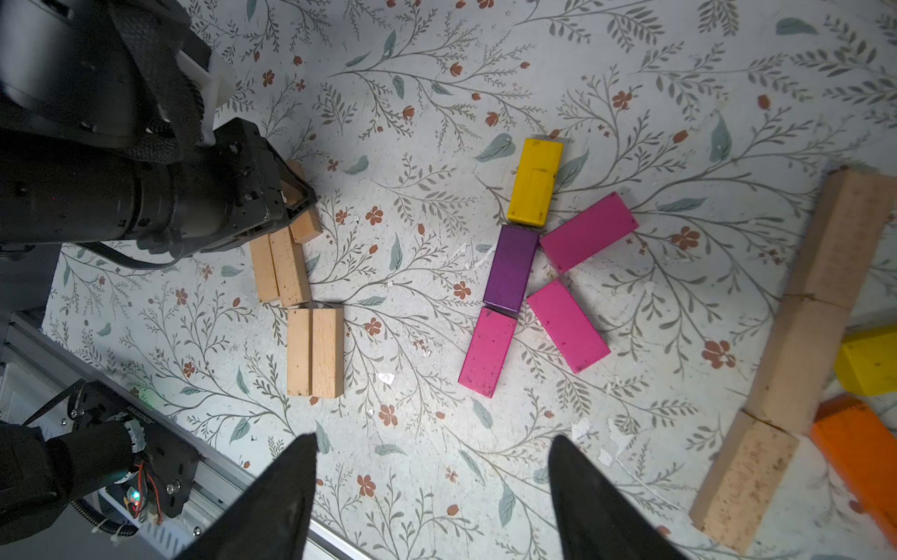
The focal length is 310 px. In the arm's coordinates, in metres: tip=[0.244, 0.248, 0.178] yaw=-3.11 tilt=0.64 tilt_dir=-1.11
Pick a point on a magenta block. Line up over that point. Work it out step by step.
Magenta block: pixel (487, 353)
Spot straight below the gripper: (495, 367)
Offset right in the picture ≈ -0.006 m
Offset up in the picture ≈ 0.009 m
Picture right, in the arm's axes = (cos(yaw), sin(yaw)) = (cos(-3.11), sin(-3.11)) = (-1.000, -0.032)
Picture up, in the arm's axes = (-sin(yaw), cos(yaw)) = (0.032, -1.000)
Move = offset right · picture right + offset up · picture up = -0.006 · (-1.000, -0.032) + 0.009 · (0.032, -1.000) = (0.006, -0.009) m
Target = tip + move = (0.244, 0.248) + (0.006, -0.009) = (0.250, 0.239) m
Length of the move = √(0.006² + (-0.009)²) = 0.011 m
Lined up to begin with (within 0.02 m)? 0.011 < 0.02, so yes
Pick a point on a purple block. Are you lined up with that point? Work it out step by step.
Purple block: pixel (510, 269)
Spot straight below the gripper: (495, 367)
Offset right in the picture ≈ 0.012 m
Offset up in the picture ≈ 0.070 m
Picture right, in the arm's axes = (cos(yaw), sin(yaw)) = (cos(-3.11), sin(-3.11)) = (-1.000, -0.032)
Picture up, in the arm's axes = (-sin(yaw), cos(yaw)) = (0.032, -1.000)
Move = offset right · picture right + offset up · picture up = 0.012 · (-1.000, -0.032) + 0.070 · (0.032, -1.000) = (-0.010, -0.070) m
Target = tip + move = (0.244, 0.248) + (-0.010, -0.070) = (0.234, 0.178) m
Length of the move = √((-0.010)² + (-0.070)²) = 0.071 m
Lined up (within 0.02 m)? 0.071 ≥ 0.02, so no
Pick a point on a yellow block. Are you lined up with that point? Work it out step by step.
Yellow block: pixel (536, 183)
Spot straight below the gripper: (495, 367)
Offset right in the picture ≈ 0.033 m
Offset up in the picture ≈ 0.131 m
Picture right, in the arm's axes = (cos(yaw), sin(yaw)) = (cos(-3.11), sin(-3.11)) = (-1.000, -0.032)
Picture up, in the arm's axes = (-sin(yaw), cos(yaw)) = (0.032, -1.000)
Move = offset right · picture right + offset up · picture up = 0.033 · (-1.000, -0.032) + 0.131 · (0.032, -1.000) = (-0.029, -0.132) m
Target = tip + move = (0.244, 0.248) + (-0.029, -0.132) = (0.215, 0.116) m
Length of the move = √((-0.029)² + (-0.132)²) = 0.135 m
Lined up (within 0.02 m)? 0.135 ≥ 0.02, so no
